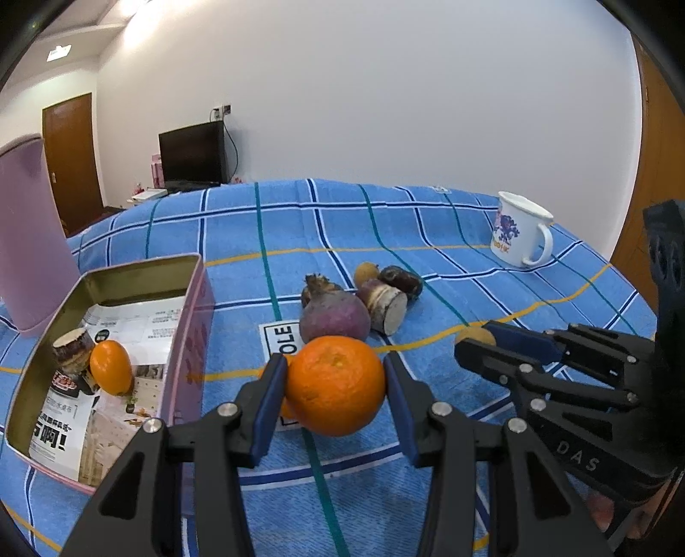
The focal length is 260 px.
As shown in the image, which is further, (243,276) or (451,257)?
(451,257)

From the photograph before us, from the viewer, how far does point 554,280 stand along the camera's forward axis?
11.87 inches

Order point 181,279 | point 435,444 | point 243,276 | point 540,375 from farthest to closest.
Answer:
point 243,276
point 181,279
point 540,375
point 435,444

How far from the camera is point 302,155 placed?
4.367ft

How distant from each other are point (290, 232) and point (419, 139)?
1.084m

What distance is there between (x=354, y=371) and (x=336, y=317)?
65 millimetres

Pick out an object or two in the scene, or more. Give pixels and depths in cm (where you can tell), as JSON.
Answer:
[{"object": "open pink tin", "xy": [192, 309], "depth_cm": 16.2}, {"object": "jar", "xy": [72, 359]}, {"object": "small yellow fruit", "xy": [366, 271], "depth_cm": 25.1}]

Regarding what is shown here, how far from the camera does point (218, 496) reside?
0.138ft

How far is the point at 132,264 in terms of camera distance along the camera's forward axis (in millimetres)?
190

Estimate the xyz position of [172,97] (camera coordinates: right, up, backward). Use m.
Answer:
(-1.336, 1.604, -1.371)

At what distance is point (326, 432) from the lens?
99mm

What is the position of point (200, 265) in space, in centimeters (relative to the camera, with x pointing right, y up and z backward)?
(-11.1, 2.3, -19.3)

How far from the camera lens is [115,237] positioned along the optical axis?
26.4cm

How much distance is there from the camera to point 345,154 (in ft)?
4.066

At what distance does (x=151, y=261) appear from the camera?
19.5cm

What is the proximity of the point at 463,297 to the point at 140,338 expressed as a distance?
12.31 inches

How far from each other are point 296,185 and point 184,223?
0.165 m

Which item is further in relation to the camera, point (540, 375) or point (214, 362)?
point (214, 362)
